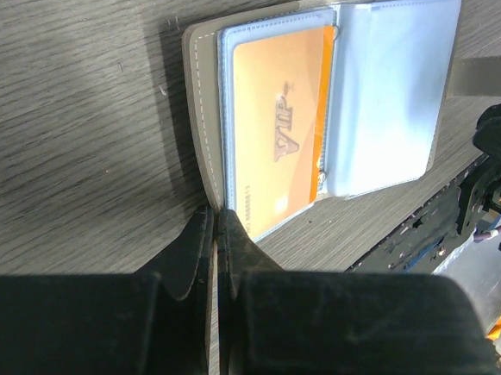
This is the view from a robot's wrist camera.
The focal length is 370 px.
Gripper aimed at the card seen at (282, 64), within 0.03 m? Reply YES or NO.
NO.
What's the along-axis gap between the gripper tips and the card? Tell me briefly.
Around 0.037 m forward.
